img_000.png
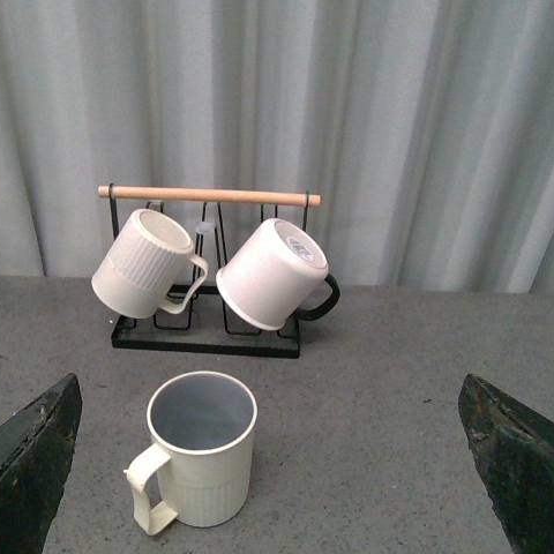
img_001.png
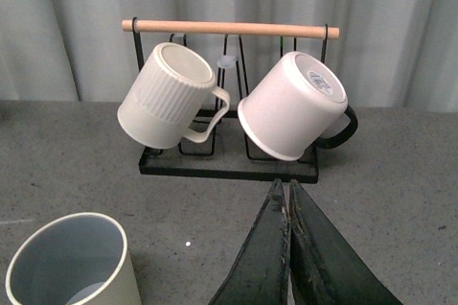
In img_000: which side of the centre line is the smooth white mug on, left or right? left
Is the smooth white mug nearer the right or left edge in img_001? right
